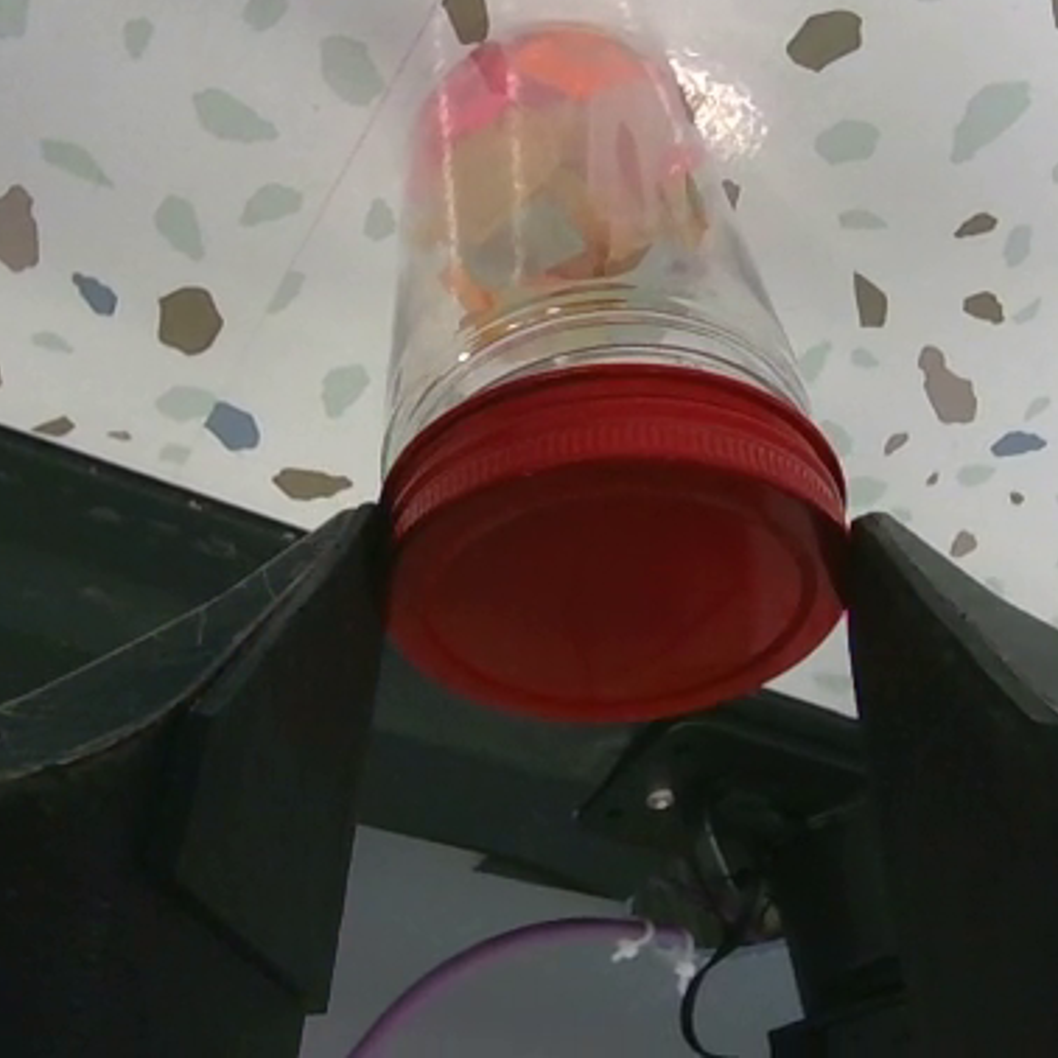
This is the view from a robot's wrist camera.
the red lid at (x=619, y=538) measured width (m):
0.054
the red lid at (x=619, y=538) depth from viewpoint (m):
0.134
